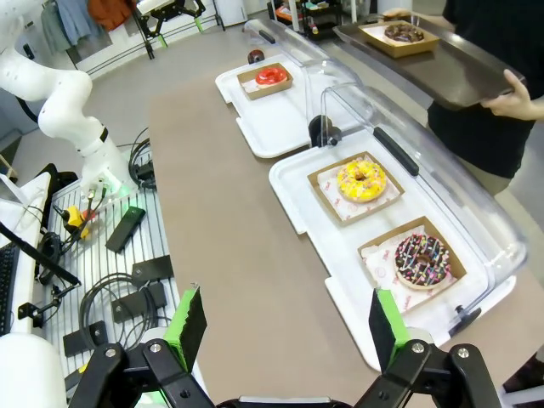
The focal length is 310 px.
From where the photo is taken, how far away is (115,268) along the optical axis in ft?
2.445

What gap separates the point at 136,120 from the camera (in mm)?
2332

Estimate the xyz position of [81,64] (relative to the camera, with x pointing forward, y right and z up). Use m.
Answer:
(3.032, -2.462, 1.846)

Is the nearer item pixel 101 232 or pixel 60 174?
pixel 101 232

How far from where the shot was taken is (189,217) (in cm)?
62.3

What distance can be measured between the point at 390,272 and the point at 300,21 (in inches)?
112.64

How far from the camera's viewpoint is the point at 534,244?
120.4cm

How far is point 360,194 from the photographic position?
554mm

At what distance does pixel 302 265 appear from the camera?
0.520 metres

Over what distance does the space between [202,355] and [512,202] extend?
173.0cm

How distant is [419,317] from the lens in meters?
0.422

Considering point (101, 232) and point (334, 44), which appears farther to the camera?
point (334, 44)

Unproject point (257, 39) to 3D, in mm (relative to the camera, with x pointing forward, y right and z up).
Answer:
(775, -52, 480)

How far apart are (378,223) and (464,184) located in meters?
0.186

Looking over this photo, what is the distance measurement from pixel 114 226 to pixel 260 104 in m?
0.550

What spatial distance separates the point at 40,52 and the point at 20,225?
3.113 metres

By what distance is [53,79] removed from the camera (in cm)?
59.5

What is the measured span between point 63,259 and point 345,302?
2.731ft

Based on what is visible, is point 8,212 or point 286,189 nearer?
point 286,189

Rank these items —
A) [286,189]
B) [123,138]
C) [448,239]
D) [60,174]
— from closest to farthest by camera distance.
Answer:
1. [448,239]
2. [286,189]
3. [60,174]
4. [123,138]

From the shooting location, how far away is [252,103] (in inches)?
31.59

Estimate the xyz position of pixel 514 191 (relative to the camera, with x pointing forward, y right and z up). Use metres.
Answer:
(1.405, 1.374, 0.109)

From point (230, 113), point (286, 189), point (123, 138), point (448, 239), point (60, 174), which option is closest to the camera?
point (448, 239)
